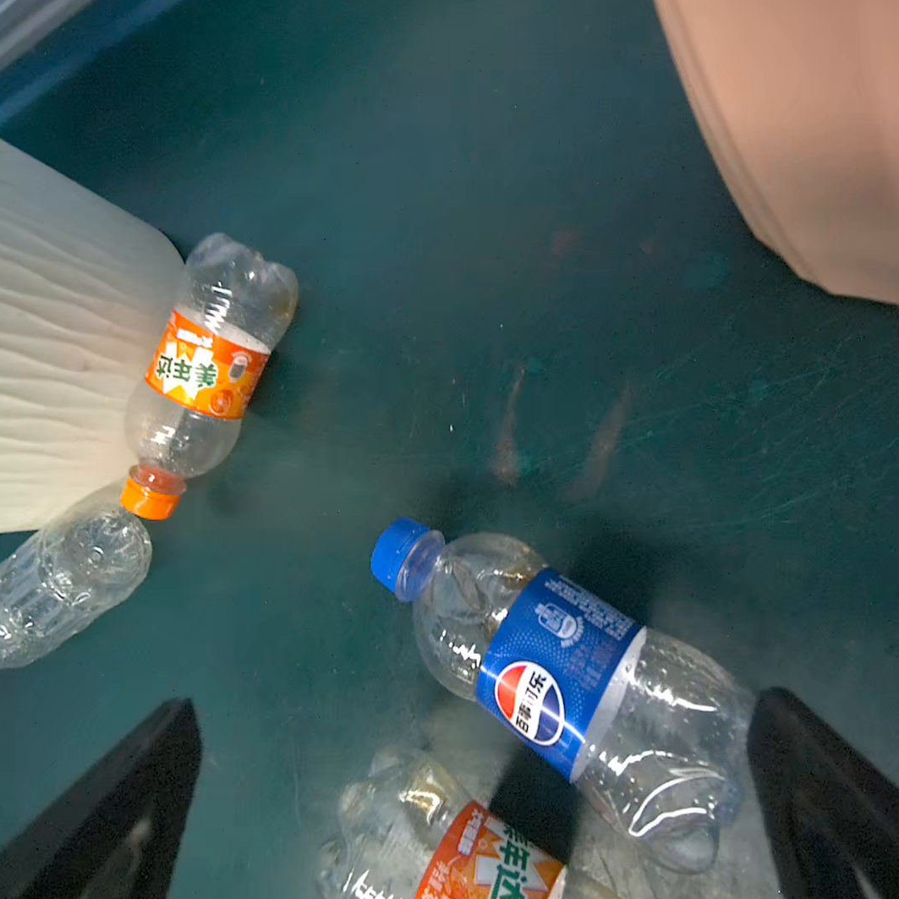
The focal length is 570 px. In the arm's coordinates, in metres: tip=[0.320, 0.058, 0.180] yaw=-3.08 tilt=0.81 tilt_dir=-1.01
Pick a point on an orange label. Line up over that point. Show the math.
Orange label: at (491, 877)
Going straight down, the gripper lands at: (603, 624)
Offset right in the picture: about -0.045 m
Offset up in the picture: about -0.081 m
Picture right, in the arm's axes = (cos(yaw), sin(yaw)) = (cos(-3.08), sin(-3.08)) = (-0.998, -0.062)
Picture up, in the arm's axes = (-sin(yaw), cos(yaw)) = (0.062, -0.998)
Move = offset right * picture right + offset up * picture up = -0.045 * (-0.998, -0.062) + (-0.081) * (0.062, -0.998) = (0.040, 0.084) m
Target = tip + move = (0.320, 0.058) + (0.040, 0.084) = (0.360, 0.142) m
Distance to move = sqrt(0.040^2 + 0.084^2) = 0.093 m
Already lined up (within 0.02 m)? 0.093 >= 0.02, so no
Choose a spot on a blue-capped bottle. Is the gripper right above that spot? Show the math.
Blue-capped bottle: at (616, 701)
Going straight down, the gripper lands at: (603, 624)
Offset right in the picture: about 0.005 m
Offset up in the picture: about -0.020 m
Picture right, in the arm's axes = (cos(yaw), sin(yaw)) = (cos(-3.08), sin(-3.08)) = (-0.998, -0.062)
Picture up, in the arm's axes = (-sin(yaw), cos(yaw)) = (0.062, -0.998)
Move = offset right * picture right + offset up * picture up = 0.005 * (-0.998, -0.062) + (-0.020) * (0.062, -0.998) = (-0.006, 0.020) m
Target = tip + move = (0.320, 0.058) + (-0.006, 0.020) = (0.314, 0.078) m
Distance to move = sqrt((-0.006)^2 + 0.020^2) = 0.021 m
Lined up (within 0.02 m)? 0.021 >= 0.02, so no
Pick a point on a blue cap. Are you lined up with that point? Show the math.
Blue cap: at (402, 535)
Going straight down, the gripper lands at: (603, 624)
Offset right in the picture: about -0.087 m
Offset up in the picture: about 0.029 m
Picture right, in the arm's axes = (cos(yaw), sin(yaw)) = (cos(-3.08), sin(-3.08)) = (-0.998, -0.062)
Picture up, in the arm's axes = (-sin(yaw), cos(yaw)) = (0.062, -0.998)
Move = offset right * picture right + offset up * picture up = -0.087 * (-0.998, -0.062) + 0.029 * (0.062, -0.998) = (0.089, -0.024) m
Target = tip + move = (0.320, 0.058) + (0.089, -0.024) = (0.409, 0.034) m
Distance to move = sqrt(0.089^2 + (-0.024)^2) = 0.092 m
Lined up (within 0.02 m)? 0.092 >= 0.02, so no
